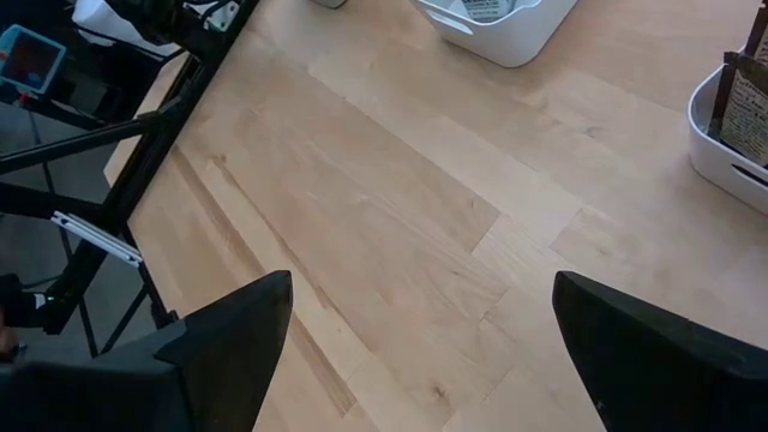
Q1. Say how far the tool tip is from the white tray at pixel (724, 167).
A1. 241 millimeters

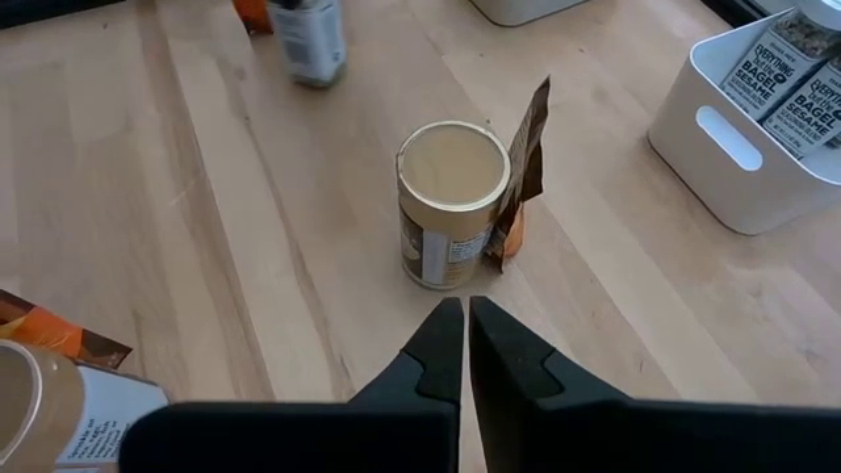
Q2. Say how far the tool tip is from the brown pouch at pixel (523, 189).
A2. 121 millimeters

